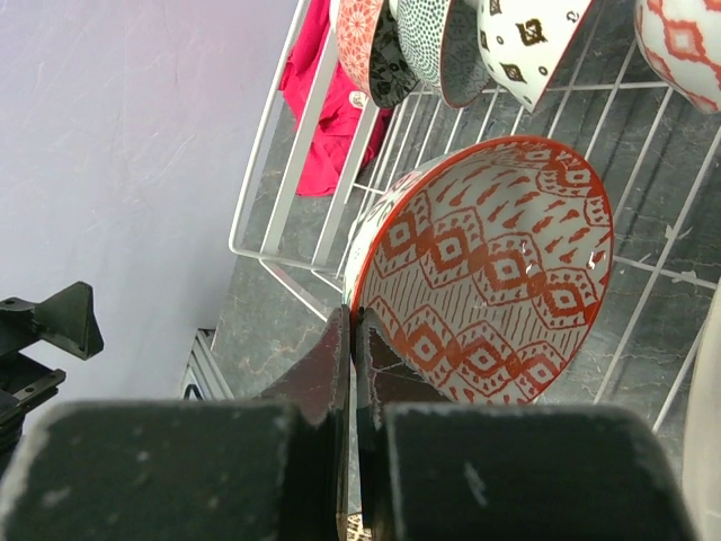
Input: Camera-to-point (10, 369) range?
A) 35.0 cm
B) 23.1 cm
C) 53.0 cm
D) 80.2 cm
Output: A
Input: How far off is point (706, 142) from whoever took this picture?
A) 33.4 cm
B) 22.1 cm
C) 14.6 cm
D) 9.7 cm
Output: B
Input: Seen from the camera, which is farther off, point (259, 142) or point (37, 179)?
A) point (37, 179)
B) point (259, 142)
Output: A
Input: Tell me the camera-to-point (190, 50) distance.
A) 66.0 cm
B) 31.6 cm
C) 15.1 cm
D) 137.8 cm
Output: A
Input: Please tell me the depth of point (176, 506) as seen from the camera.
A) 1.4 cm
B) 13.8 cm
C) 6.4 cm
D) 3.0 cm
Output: D
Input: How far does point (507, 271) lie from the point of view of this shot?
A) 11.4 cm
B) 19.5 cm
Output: B
